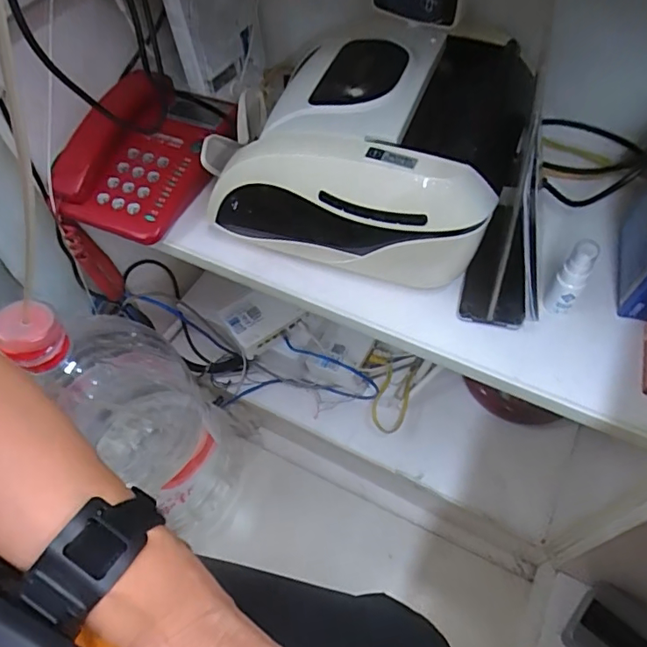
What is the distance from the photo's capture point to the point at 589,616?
61.9 centimetres

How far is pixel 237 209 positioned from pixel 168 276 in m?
0.33

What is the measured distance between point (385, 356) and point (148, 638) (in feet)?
1.99

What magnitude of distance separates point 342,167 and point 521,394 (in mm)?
244

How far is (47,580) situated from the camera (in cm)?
24.2

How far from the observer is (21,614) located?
22.9 cm

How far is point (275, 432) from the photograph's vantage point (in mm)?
916

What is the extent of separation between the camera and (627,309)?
45.3 centimetres

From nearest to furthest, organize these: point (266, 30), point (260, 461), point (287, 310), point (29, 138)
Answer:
point (29, 138) < point (266, 30) < point (287, 310) < point (260, 461)

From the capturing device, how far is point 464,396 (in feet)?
2.63

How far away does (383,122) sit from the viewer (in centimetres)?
39.7

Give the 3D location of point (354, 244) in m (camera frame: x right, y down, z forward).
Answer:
(0.030, -0.076, 0.491)

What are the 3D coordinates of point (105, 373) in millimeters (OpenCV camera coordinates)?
(-325, 75, 768)

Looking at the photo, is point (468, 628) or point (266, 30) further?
point (468, 628)

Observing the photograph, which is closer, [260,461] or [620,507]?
[620,507]

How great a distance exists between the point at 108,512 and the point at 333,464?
66.5 cm

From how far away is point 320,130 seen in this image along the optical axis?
0.42m

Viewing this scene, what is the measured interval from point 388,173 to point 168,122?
0.33 m

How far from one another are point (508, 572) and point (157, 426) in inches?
24.82

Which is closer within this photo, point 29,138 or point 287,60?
point 29,138

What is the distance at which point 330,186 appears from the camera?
0.41 m

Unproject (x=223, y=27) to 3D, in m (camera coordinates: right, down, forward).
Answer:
(-0.112, -0.333, 0.579)

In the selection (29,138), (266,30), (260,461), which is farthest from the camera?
(260,461)
